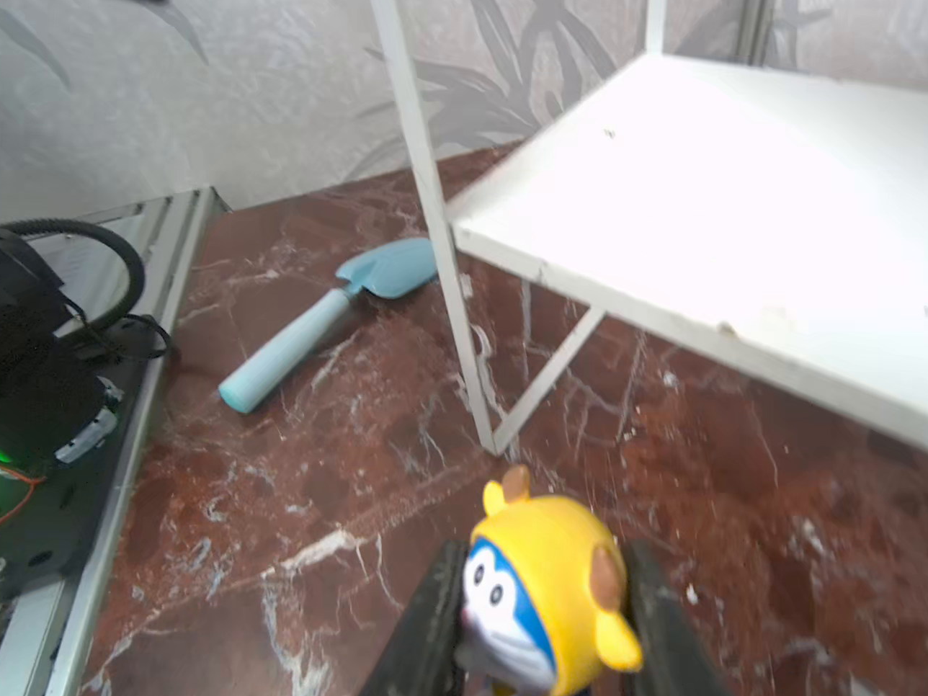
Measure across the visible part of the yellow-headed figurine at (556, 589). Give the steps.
Physical size ≈ 2.6 cm
Edge pixels: (463, 585), (624, 592)
Apparent size = sqrt((624 - 463)^2 + (592 - 585)^2) = 161 px
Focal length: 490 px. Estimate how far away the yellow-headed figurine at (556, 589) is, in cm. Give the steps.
Distance = focal length * physical size / apparent size = 490 * 2.6 / 161 = 7.9 cm
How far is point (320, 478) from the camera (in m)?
0.300
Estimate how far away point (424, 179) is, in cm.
17.9
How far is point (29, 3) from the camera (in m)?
0.440
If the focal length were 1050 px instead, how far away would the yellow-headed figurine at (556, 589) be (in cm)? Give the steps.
Distance = focal length * physical size / apparent size = 1050 * 2.6 / 161 = 17.0 cm
